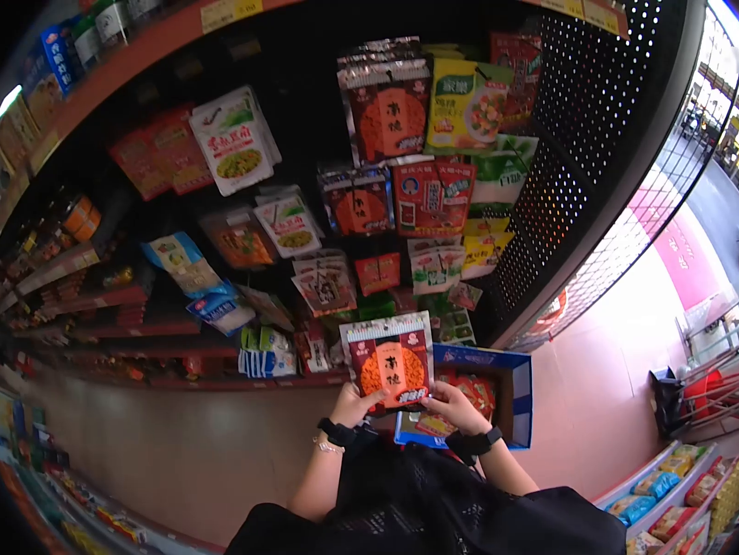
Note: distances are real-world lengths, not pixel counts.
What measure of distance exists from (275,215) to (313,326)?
78.7 centimetres

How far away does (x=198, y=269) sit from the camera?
23.00 inches

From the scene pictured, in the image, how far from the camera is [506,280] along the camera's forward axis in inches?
36.57

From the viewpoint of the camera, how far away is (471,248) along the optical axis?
732 millimetres

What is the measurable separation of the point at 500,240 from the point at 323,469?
0.680 m

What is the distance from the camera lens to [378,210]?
1.929ft

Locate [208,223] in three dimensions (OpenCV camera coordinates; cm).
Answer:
(-35.4, -11.7, 54.5)

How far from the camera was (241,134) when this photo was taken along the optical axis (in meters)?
0.369

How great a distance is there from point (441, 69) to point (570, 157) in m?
0.388

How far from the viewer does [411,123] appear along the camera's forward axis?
1.258ft

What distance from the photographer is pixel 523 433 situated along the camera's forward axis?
51.4cm

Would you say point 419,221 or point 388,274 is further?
point 388,274

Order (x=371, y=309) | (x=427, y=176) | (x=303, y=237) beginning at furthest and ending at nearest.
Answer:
(x=371, y=309), (x=303, y=237), (x=427, y=176)

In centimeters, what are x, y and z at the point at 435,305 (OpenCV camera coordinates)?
(27.8, 11.9, 117.9)

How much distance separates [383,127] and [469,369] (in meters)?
0.725

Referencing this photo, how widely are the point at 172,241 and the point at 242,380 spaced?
3.026ft

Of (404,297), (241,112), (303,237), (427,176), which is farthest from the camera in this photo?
(404,297)

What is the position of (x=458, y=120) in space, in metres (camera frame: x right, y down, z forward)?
(0.134, -0.241, 0.373)

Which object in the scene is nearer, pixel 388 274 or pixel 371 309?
pixel 388 274

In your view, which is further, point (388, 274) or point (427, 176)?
point (388, 274)

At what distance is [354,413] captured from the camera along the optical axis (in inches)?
16.09

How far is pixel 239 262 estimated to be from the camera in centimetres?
64.1

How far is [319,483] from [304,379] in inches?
33.81
